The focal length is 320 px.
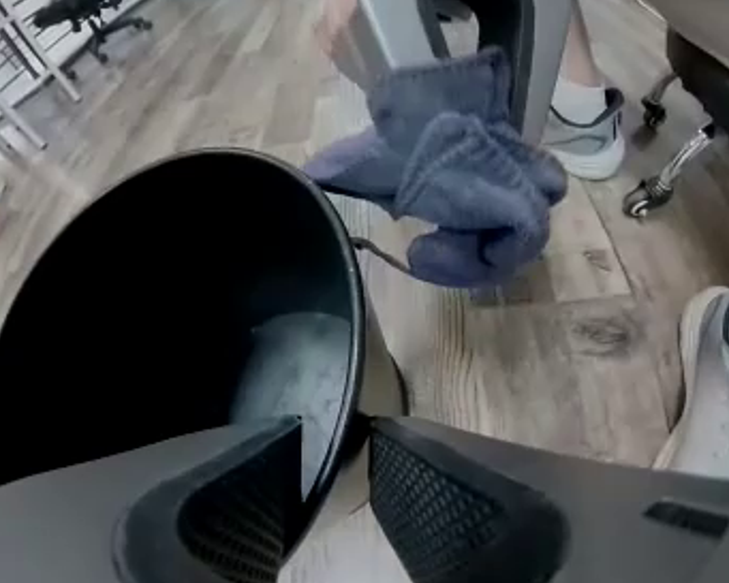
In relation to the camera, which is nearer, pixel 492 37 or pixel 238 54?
pixel 492 37

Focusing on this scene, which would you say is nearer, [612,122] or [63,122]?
[612,122]

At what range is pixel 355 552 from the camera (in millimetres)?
268

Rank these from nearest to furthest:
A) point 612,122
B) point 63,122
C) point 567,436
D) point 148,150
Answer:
point 567,436, point 612,122, point 148,150, point 63,122

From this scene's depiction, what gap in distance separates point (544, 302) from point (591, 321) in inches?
2.24

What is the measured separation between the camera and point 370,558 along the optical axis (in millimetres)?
263

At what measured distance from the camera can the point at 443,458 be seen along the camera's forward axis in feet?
0.244

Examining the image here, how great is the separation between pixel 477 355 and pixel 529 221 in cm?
27.1

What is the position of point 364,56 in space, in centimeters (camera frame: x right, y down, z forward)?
(0.2, -9.3, 10.9)

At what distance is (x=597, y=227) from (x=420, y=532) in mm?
432

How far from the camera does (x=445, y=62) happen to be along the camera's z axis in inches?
3.58

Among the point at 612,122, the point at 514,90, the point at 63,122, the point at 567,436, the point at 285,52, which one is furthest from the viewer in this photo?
the point at 63,122

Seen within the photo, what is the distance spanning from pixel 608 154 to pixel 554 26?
0.370m

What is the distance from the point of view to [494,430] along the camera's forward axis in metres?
0.298

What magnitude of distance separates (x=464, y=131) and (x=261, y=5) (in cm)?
160.6

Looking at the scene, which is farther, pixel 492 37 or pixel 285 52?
pixel 285 52

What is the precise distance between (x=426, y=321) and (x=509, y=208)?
276mm

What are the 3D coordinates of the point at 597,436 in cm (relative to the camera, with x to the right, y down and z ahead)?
(23.0, 14.6, 27.5)

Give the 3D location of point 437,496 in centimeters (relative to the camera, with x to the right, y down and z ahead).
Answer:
(1.8, 4.8, 7.0)

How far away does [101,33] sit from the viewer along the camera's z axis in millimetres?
1304

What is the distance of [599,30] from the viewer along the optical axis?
57.3 centimetres

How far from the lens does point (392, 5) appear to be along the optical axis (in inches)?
3.47

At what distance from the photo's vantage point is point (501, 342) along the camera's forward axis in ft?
1.095
